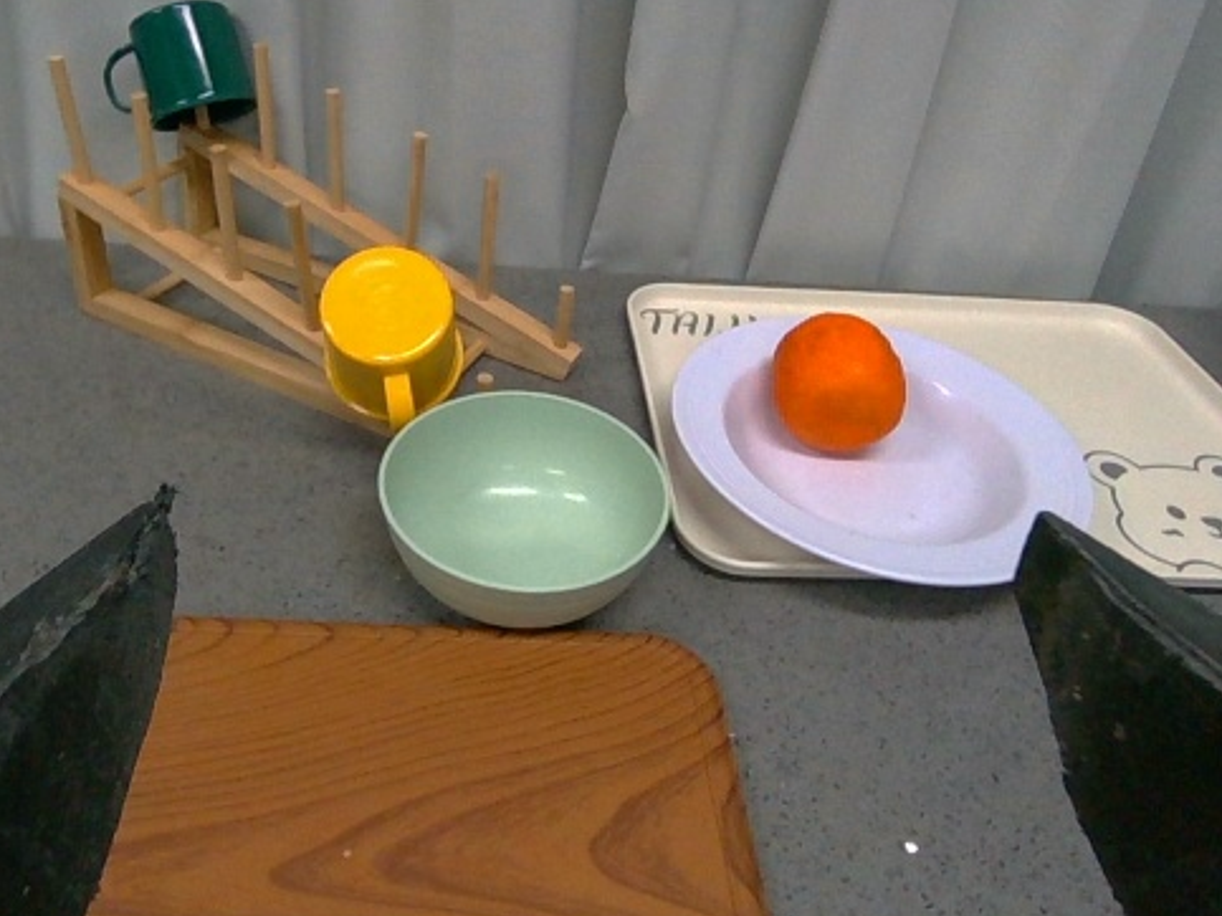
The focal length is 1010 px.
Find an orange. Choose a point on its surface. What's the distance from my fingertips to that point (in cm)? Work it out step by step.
Where the fingertips would meet: pixel (597, 540), depth ≈ 10.2 cm
Orange: pixel (836, 368), depth ≈ 55.7 cm
Ahead = object depth - fingertip depth = 55.7 - 10.2 = 45.5 cm
Right of the fingertips ≈ 17.8 cm
Down from the fingertips ≈ -1.2 cm
Straight-line distance = sqrt(ahead^2 + right^2 + down^2) = sqrt(45.5^2 + 17.8^2 + (-1.2)^2) = 48.9 cm
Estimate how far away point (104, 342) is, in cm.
64.7
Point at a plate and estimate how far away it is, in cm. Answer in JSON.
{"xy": [937, 507], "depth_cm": 55.7}
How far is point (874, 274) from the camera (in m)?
0.757
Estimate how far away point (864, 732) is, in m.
0.430
